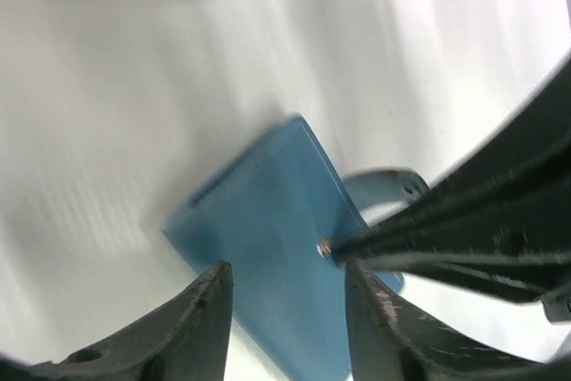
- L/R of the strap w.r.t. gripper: Right
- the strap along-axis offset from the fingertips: 5.9 cm
